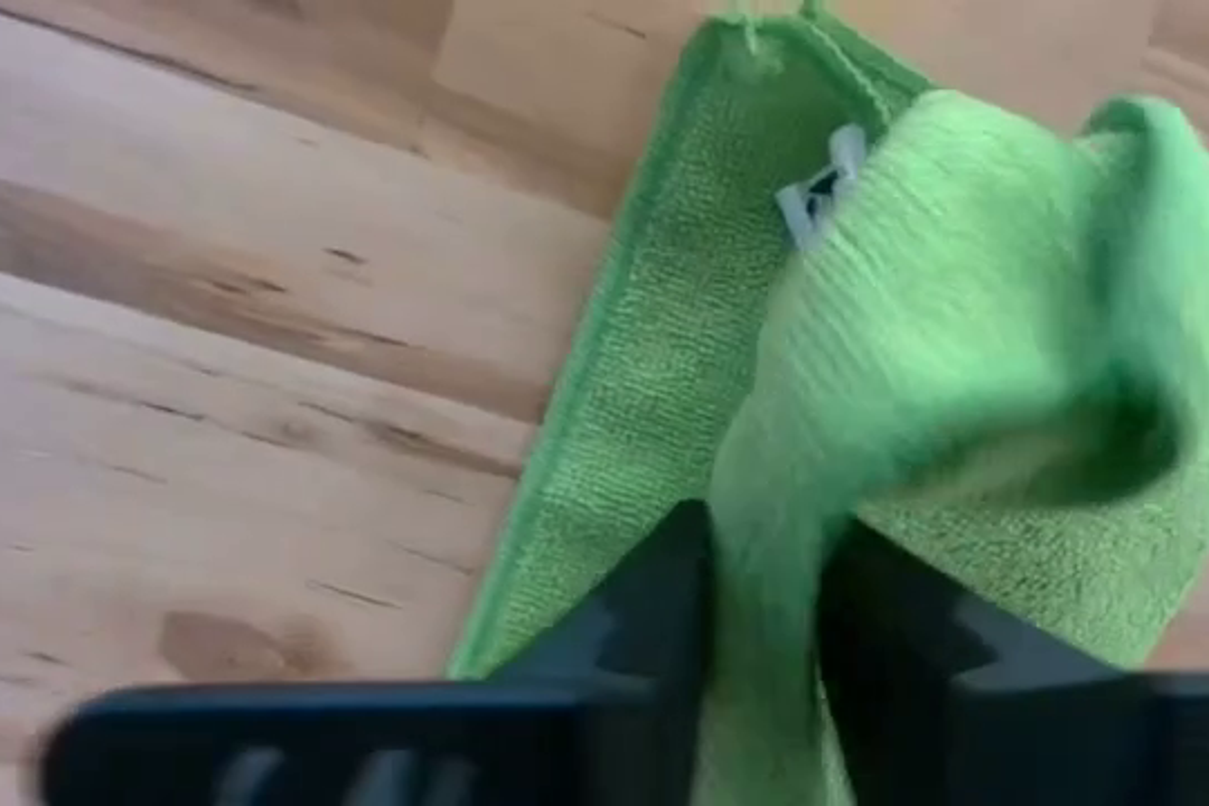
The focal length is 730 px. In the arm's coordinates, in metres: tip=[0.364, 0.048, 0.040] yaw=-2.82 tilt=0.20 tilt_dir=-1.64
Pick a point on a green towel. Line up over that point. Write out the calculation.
Green towel: at (1122, 370)
Where the gripper would land: (760, 530)
Offset right in the picture ≈ 0.055 m
Offset up in the picture ≈ 0.024 m
Picture right, in the arm's axes = (cos(yaw), sin(yaw)) = (cos(-2.82), sin(-2.82)) = (-0.949, -0.316)
Picture up, in the arm's axes = (-sin(yaw), cos(yaw)) = (0.316, -0.949)
Move = offset right × picture right + offset up × picture up = 0.055 × (-0.949, -0.316) + 0.024 × (0.316, -0.949) = (-0.045, -0.040) m
New position = tip + move = (0.364, 0.048) + (-0.045, -0.040) = (0.319, 0.008) m
Distance to move = √((-0.045)² + (-0.040)²) = 0.060 m
Lined up before moving (within 0.02 m)? 0.060 ≥ 0.02, so no
